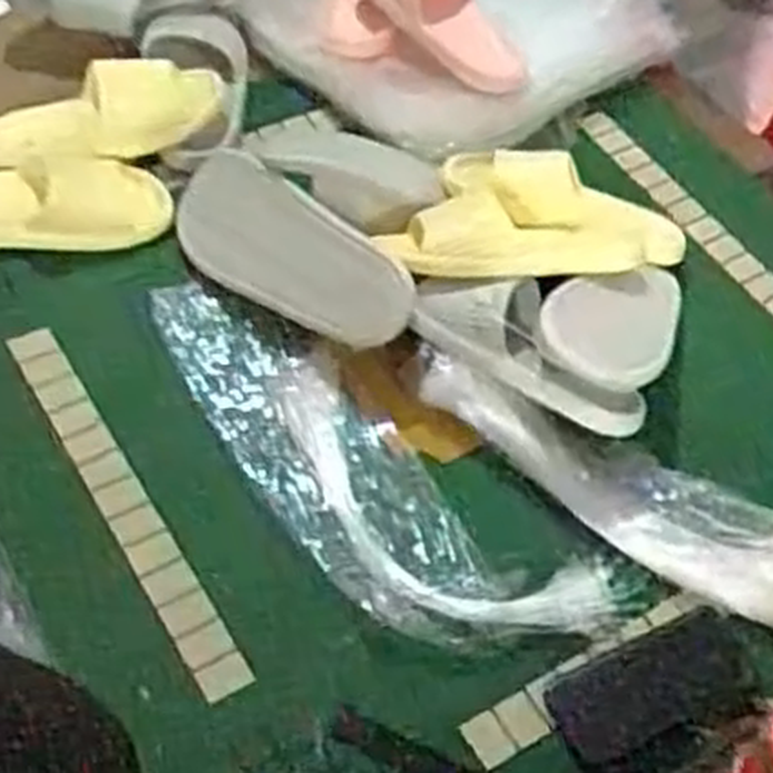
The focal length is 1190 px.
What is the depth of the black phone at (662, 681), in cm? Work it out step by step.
Edge pixels: (564, 743), (746, 656)
Physical size parallel to the image plane ≈ 15.4 cm
Apparent size = √((746 − 564)² + (743 − 656)²) = 202 px
Distance from the camera = focal length × physical size / apparent size = 1190 × 15.4 / 202 = 90.7 cm
